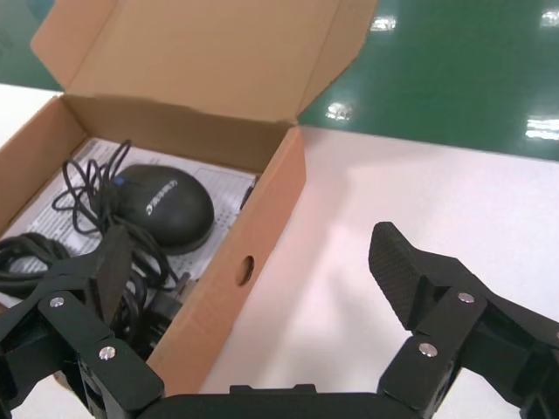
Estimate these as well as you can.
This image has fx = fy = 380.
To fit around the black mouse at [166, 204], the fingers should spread 5.1 cm.
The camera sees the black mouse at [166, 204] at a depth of 26.5 cm.
